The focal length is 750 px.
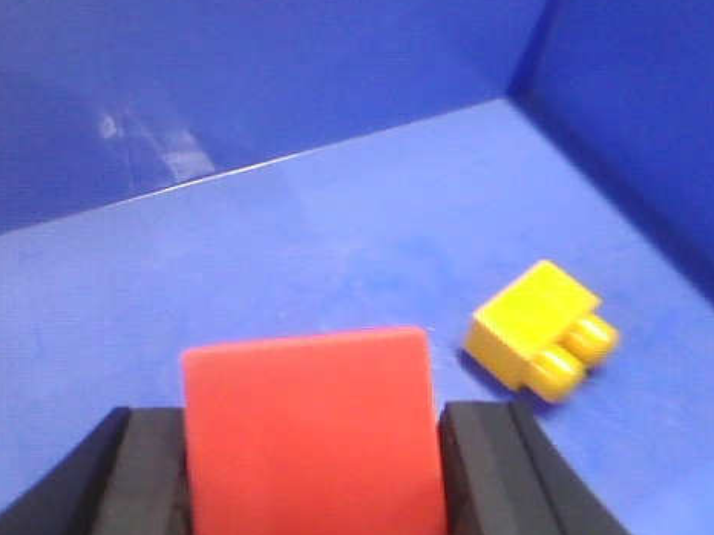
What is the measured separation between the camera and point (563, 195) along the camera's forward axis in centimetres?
51.3

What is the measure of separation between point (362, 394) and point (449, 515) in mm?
21

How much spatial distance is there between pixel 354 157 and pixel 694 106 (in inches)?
8.22

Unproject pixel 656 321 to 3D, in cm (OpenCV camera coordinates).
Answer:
(17.2, 3.1, 44.7)

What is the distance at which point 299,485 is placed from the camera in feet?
0.333

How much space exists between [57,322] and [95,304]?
0.022 meters

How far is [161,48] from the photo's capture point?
0.406m

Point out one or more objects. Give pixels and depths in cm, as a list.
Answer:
- red block [307, 482]: 10.2 cm
- yellow brick [540, 331]: 39.3 cm

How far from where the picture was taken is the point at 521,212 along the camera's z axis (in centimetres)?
49.8

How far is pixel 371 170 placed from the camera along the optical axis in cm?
51.1

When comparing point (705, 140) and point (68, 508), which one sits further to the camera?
point (705, 140)

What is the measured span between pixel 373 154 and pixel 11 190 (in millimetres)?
232

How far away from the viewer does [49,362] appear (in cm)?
39.2

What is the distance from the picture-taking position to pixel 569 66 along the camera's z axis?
529 mm

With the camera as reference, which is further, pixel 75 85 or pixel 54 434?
pixel 75 85

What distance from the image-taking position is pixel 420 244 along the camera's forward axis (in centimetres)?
47.2

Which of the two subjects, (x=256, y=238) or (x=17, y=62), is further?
(x=256, y=238)

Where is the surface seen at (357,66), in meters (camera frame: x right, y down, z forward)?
(0.001, -0.129, 0.483)
